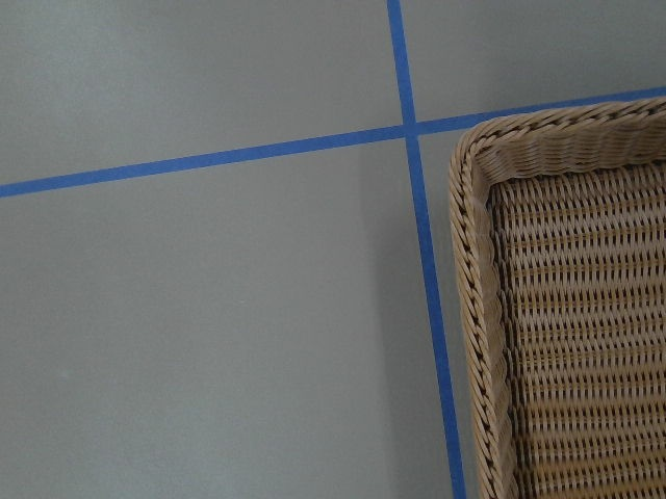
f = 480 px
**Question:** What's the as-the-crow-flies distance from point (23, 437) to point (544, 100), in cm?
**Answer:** 49.6 cm

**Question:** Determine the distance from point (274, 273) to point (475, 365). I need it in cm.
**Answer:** 16.6 cm

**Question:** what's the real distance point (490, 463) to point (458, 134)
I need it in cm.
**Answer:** 23.5 cm

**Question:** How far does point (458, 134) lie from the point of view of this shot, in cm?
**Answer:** 37.3 cm

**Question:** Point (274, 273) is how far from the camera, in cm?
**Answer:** 38.2 cm

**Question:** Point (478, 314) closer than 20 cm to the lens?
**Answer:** no

